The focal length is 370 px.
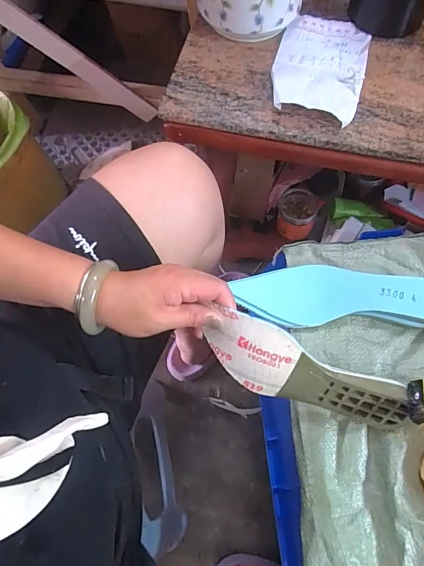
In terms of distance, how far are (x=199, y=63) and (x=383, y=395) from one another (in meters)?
0.488

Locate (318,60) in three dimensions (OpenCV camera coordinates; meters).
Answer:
(0.152, -0.317, 0.490)

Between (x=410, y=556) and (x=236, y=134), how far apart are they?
1.623 ft

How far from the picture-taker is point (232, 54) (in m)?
0.508

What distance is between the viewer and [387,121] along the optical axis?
449 mm

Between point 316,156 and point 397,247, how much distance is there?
161 mm

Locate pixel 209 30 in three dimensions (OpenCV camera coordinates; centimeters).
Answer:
(-0.3, -37.9, 52.4)

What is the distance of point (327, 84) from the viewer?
1.537 feet

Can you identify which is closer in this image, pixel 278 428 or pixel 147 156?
pixel 147 156

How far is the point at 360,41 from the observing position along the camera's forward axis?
0.498 meters

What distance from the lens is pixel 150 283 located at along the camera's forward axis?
1.085ft

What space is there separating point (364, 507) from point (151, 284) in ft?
1.008

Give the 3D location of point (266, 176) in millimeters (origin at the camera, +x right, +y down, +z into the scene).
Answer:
(103, -204, 675)

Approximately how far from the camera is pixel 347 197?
2.630 ft

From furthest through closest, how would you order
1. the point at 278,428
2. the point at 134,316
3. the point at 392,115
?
the point at 278,428, the point at 392,115, the point at 134,316

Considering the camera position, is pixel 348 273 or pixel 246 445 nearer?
pixel 348 273

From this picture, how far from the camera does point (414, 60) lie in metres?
0.479

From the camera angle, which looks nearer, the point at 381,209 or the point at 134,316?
the point at 134,316

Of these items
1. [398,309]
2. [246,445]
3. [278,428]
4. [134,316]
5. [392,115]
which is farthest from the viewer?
[246,445]

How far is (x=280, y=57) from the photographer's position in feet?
1.625

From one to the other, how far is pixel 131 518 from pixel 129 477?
3.4cm

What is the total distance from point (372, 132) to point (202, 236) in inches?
10.14

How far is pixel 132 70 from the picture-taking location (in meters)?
1.216
